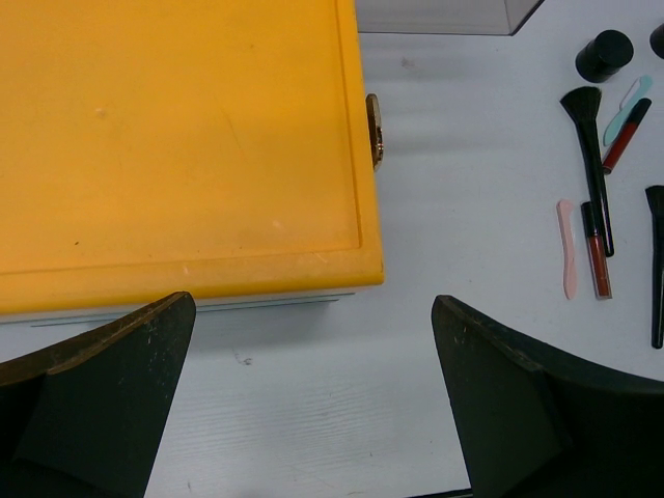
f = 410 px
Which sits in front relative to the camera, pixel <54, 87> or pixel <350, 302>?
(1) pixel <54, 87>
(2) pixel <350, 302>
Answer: 1
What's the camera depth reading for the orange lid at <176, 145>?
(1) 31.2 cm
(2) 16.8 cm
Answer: 2
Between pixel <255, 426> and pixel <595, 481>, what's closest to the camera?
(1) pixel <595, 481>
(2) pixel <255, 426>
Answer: 1
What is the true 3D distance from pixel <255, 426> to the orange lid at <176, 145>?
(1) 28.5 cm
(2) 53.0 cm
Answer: 1
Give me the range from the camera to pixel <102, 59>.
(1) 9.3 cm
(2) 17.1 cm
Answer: 2
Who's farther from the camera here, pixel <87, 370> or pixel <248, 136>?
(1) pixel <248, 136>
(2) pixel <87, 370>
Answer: 1
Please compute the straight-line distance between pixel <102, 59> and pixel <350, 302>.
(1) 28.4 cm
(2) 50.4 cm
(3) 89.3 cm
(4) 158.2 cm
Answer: 1
